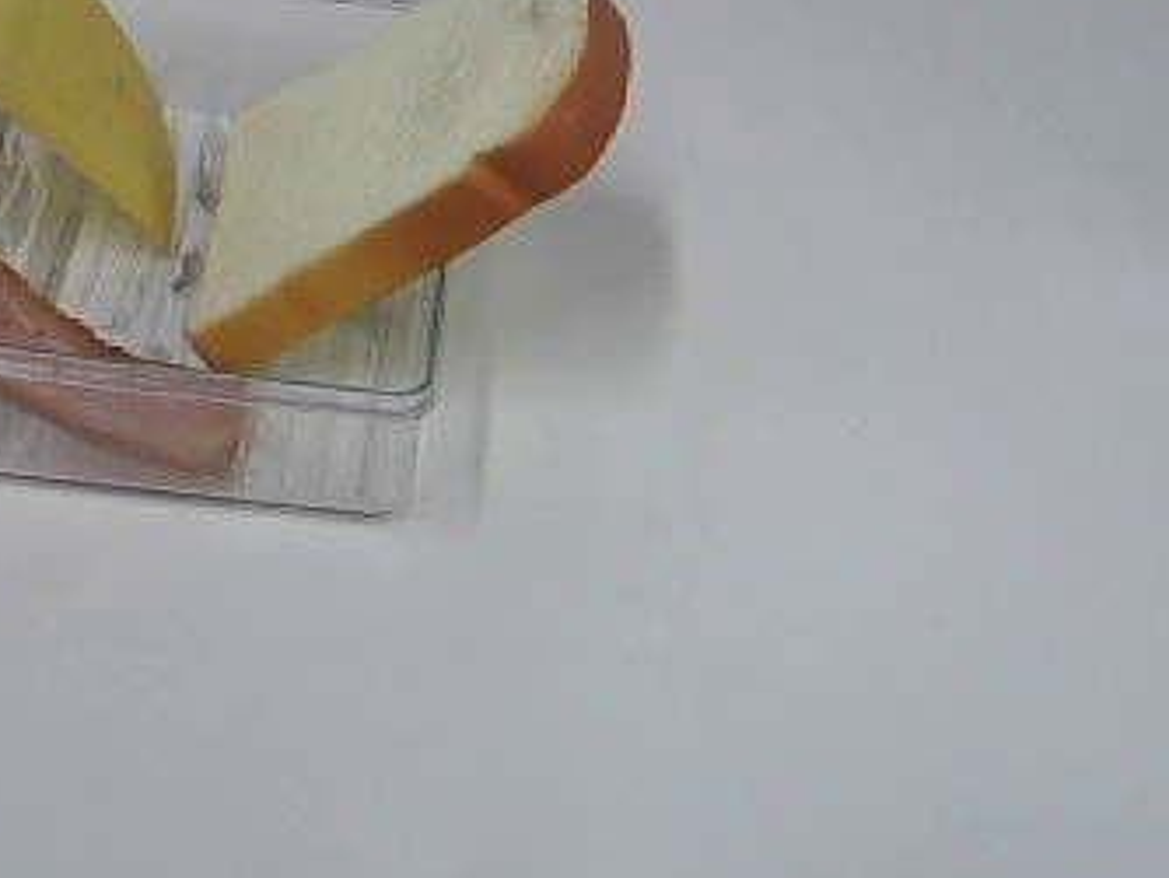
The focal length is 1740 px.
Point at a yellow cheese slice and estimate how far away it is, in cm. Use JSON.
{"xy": [26, 36], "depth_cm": 49.1}
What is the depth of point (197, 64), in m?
0.562
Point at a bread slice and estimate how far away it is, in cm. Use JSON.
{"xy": [484, 99], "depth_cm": 44.4}
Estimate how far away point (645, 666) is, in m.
0.435
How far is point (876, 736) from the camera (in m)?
0.427
